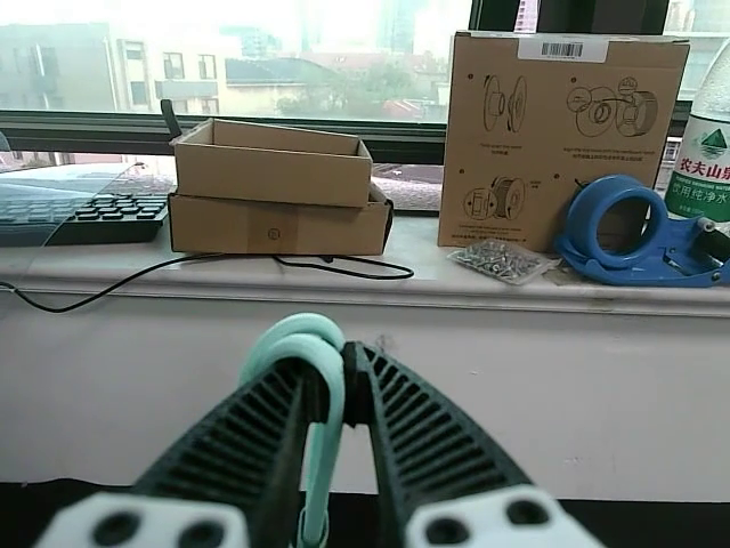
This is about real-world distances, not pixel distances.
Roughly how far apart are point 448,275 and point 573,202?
0.130m

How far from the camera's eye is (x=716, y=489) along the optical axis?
1.703 feet

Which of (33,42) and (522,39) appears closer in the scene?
(522,39)

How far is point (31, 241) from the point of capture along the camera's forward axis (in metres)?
0.486

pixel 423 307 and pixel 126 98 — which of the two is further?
pixel 126 98

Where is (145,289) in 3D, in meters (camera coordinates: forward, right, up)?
(0.460, -0.193, -0.020)

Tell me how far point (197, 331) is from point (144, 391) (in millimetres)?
85

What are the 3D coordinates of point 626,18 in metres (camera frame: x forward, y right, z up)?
(0.487, 0.248, 0.233)

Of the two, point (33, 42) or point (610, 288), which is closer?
point (610, 288)

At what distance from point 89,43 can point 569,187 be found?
698mm

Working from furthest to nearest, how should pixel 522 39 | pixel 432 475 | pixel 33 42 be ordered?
pixel 33 42 → pixel 522 39 → pixel 432 475

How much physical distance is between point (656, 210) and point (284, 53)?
0.557 metres

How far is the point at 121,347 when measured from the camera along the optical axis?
18.86 inches

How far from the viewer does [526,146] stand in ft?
1.457

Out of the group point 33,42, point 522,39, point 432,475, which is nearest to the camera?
point 432,475

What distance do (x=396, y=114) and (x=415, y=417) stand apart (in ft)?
2.467

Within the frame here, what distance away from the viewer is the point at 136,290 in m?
0.461

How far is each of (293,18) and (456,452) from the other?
2.528 ft

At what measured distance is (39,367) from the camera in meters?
0.487

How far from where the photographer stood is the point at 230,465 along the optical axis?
92mm

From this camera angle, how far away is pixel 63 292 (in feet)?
1.519

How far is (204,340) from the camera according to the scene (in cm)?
47.5

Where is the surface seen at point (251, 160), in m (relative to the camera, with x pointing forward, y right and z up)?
(0.426, -0.091, 0.087)
